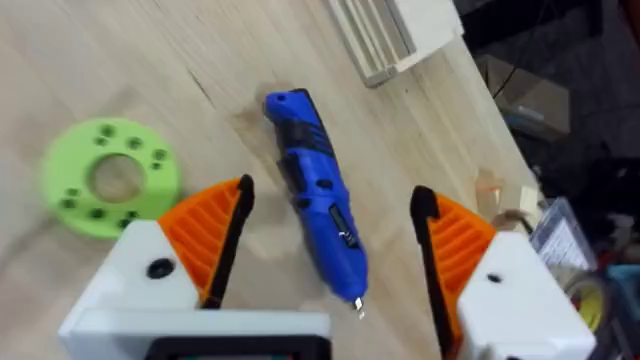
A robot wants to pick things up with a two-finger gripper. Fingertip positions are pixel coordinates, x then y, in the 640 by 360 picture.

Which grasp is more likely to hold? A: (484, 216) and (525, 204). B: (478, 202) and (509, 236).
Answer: A

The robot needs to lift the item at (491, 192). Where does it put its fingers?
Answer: [[504, 220], [505, 177]]

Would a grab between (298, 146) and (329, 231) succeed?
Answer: No

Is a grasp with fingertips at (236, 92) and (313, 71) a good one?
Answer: No

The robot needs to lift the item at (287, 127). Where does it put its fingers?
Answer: [[277, 204], [350, 184]]

